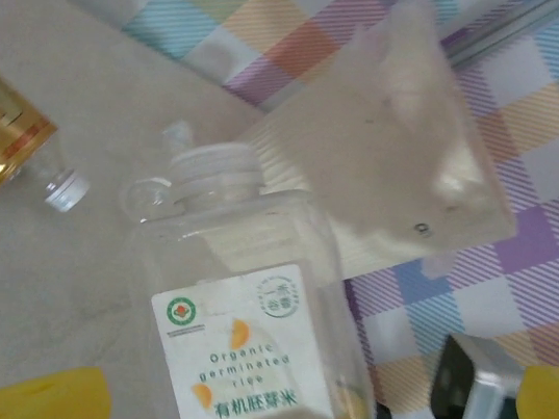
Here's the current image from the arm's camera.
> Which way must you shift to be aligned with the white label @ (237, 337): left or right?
The answer is left.
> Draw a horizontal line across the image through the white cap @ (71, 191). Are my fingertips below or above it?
The fingertips appear below the white cap @ (71, 191) in the image.
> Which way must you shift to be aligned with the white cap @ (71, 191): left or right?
The answer is left.
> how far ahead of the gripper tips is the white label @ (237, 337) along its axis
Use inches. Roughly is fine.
2 in along the approach axis.
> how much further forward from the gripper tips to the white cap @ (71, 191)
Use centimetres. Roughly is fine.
22 cm.
